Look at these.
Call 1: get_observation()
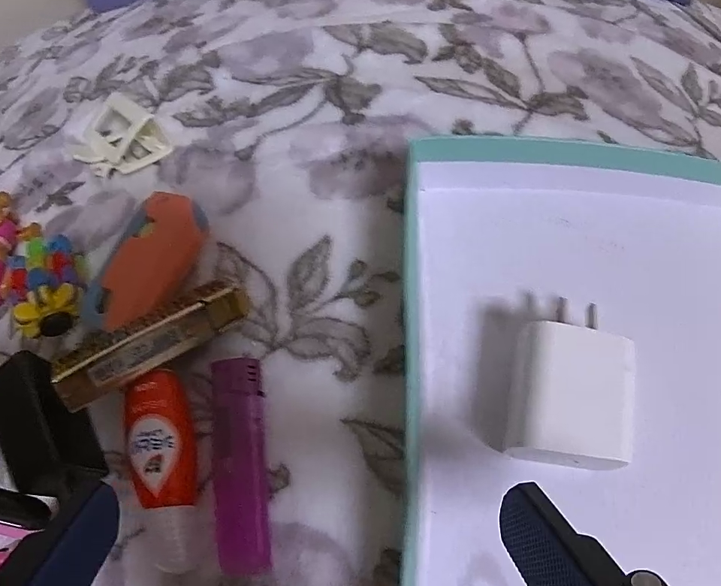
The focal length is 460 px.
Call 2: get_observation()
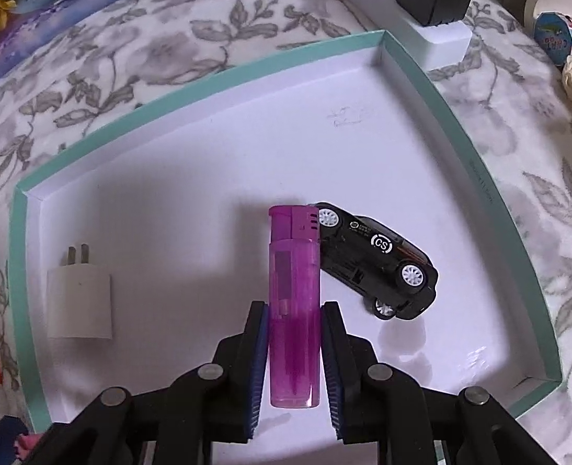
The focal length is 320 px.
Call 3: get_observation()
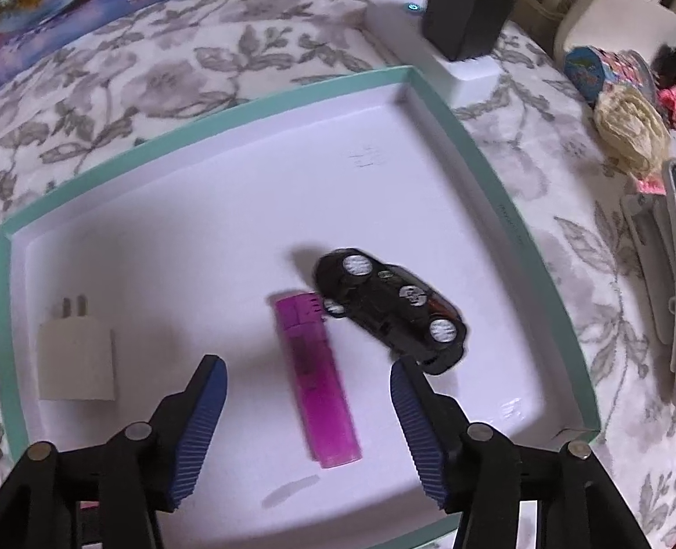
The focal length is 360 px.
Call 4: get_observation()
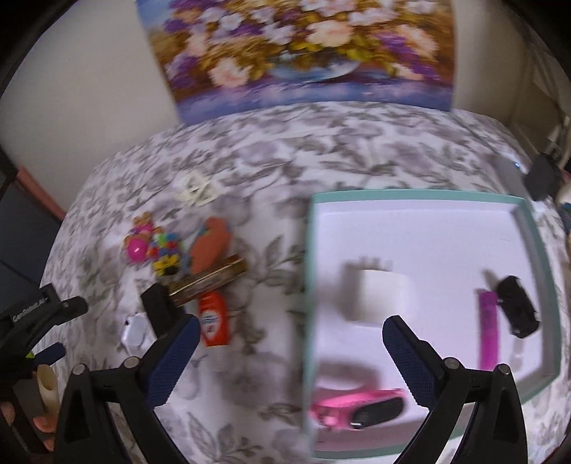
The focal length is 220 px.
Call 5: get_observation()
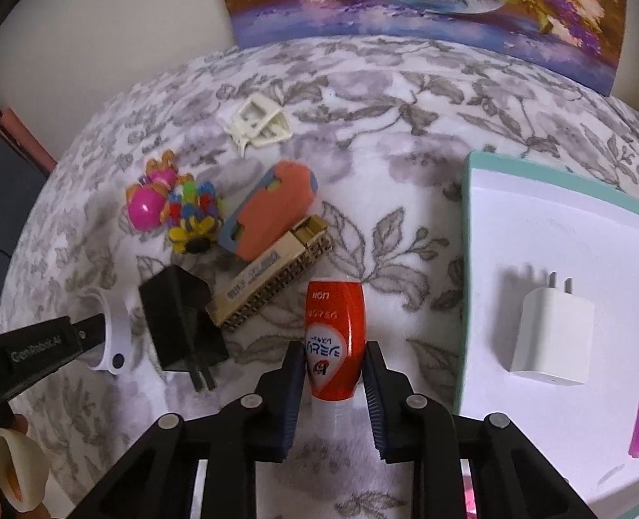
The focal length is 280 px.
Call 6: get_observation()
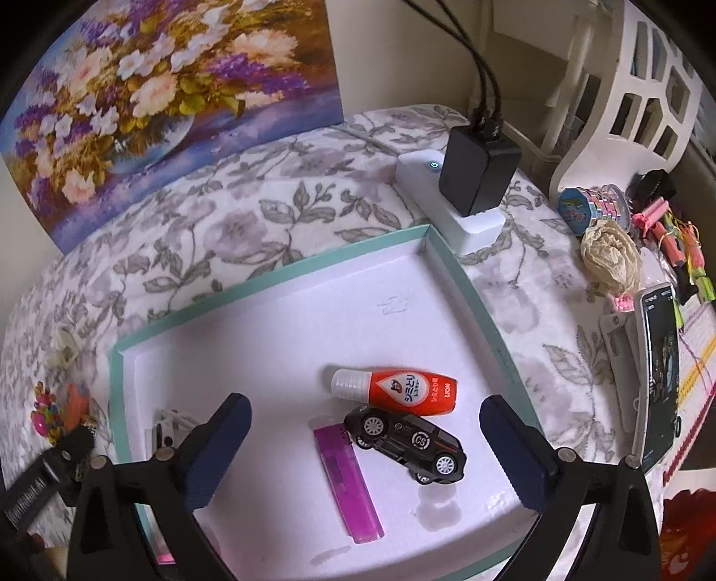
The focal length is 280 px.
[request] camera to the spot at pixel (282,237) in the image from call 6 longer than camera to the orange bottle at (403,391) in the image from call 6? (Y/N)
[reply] Y
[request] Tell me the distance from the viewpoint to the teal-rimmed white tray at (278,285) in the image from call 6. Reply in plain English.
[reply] 7.7in from the camera.
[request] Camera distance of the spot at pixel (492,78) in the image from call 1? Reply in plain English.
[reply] It's 9.4in away.
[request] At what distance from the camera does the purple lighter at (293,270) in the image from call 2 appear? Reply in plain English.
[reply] The depth is 4.7in.
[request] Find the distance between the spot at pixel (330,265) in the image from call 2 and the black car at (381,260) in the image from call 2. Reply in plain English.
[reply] About 1.0in apart.
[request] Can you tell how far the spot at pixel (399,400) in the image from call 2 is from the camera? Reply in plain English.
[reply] 2.6in.
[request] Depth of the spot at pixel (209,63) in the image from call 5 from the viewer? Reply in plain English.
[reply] 13.9in or so.
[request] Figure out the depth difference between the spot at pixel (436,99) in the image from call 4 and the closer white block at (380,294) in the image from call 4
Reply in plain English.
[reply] 4.8in farther.
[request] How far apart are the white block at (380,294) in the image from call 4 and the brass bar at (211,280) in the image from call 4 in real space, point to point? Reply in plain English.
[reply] My estimate is 5.8in.
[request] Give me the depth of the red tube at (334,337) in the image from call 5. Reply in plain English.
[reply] Roughly 4.1in from the viewpoint.
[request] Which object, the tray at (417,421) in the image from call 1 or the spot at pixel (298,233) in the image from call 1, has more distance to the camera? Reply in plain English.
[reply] It's the spot at pixel (298,233) in the image from call 1.
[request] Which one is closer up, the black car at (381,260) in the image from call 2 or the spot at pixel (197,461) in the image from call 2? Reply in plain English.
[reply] The spot at pixel (197,461) in the image from call 2 is the nearer one.
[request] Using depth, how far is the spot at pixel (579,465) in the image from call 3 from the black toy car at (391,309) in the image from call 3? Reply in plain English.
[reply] Estimated: 3.7in.
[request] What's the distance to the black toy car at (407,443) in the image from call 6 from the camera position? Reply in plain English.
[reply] 5.2in or so.
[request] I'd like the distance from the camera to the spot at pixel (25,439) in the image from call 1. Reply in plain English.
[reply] About 5.1in.
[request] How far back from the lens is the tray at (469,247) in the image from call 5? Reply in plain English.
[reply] It's roughly 4.6in from the lens.
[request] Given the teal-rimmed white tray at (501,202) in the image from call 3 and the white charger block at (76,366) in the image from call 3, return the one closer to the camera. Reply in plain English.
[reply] The white charger block is nearer the lens.
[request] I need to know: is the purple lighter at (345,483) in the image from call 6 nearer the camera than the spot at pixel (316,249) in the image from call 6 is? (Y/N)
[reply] Y
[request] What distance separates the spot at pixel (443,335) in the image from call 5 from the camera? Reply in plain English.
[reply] The camera is 5.1in from the spot at pixel (443,335) in the image from call 5.
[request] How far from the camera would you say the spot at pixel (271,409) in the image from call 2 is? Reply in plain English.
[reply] The spot at pixel (271,409) in the image from call 2 sits about 5.7in away.
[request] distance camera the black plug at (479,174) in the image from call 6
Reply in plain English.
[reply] The camera is 6.1in from the black plug at (479,174) in the image from call 6.
